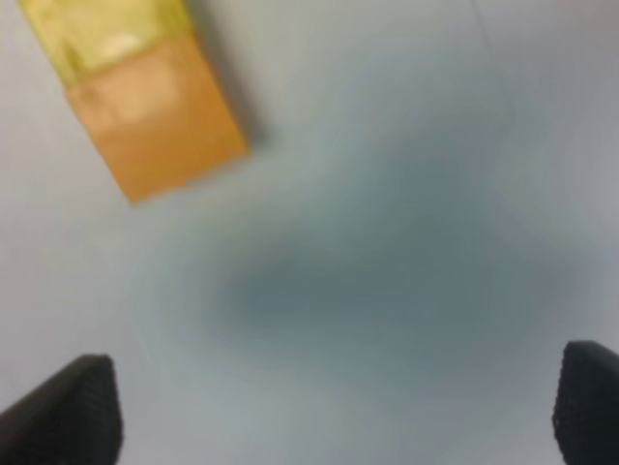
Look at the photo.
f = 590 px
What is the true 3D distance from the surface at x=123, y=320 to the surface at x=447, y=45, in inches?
6.1 in
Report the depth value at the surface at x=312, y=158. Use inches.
8.5 in
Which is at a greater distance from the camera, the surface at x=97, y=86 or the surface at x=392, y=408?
the surface at x=392, y=408
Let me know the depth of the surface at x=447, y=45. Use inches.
8.3 in
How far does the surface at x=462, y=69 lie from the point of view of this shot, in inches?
8.4 in
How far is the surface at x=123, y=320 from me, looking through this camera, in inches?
8.7 in
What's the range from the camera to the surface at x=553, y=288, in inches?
9.5 in
